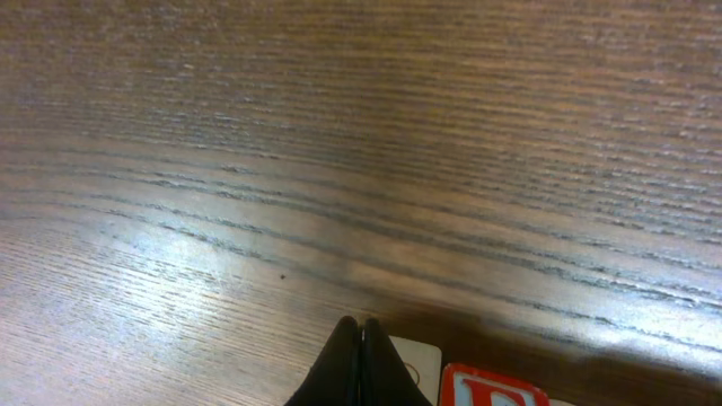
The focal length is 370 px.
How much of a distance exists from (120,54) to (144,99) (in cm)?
1.7

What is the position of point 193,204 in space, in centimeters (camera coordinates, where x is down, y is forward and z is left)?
(0.1, 12.9, 5.8)

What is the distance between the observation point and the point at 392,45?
98mm

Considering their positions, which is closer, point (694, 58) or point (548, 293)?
point (694, 58)

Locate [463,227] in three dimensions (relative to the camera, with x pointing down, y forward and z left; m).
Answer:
(0.007, 0.105, -0.030)

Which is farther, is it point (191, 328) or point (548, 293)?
point (191, 328)

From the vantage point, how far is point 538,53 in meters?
0.090

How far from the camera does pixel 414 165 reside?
10.4 cm

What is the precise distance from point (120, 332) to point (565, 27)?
0.193m

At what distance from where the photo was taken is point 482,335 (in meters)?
0.111

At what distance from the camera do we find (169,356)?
5.96 inches

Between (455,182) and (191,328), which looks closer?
(455,182)

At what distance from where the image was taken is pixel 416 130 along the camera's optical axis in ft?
0.333

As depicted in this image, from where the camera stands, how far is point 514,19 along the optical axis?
0.089 metres

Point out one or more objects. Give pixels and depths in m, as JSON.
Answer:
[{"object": "pale block", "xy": [416, 361], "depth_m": 0.106}]

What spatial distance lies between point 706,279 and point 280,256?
0.390 ft

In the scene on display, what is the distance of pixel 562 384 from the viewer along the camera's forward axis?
0.107 metres
